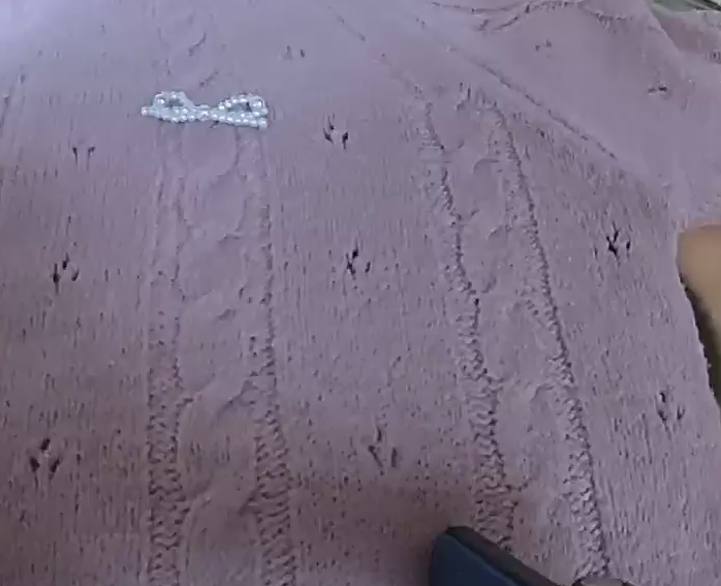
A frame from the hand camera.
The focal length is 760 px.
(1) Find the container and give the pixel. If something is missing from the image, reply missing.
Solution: missing
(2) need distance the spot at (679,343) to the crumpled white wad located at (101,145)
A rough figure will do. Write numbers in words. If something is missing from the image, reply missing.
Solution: missing
